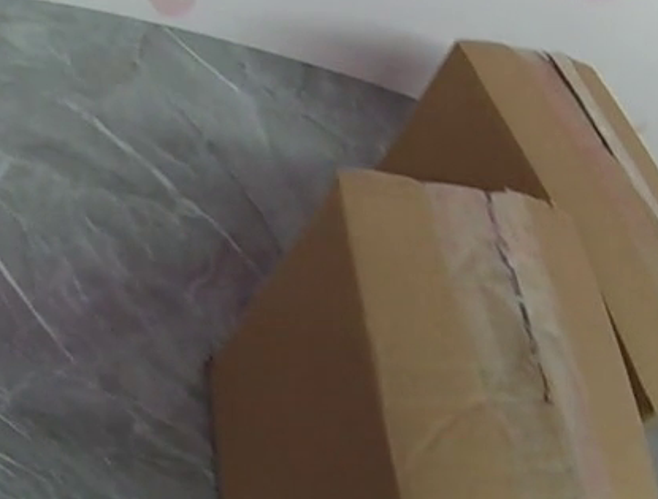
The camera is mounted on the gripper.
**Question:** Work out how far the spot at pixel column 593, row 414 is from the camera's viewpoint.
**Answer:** about 0.237 meters

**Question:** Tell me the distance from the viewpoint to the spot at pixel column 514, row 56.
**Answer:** about 0.382 meters

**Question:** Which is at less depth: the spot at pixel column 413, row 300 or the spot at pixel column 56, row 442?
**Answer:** the spot at pixel column 413, row 300

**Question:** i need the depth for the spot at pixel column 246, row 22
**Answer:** about 0.533 meters

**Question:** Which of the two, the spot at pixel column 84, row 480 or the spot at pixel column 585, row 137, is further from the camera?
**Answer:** the spot at pixel column 585, row 137

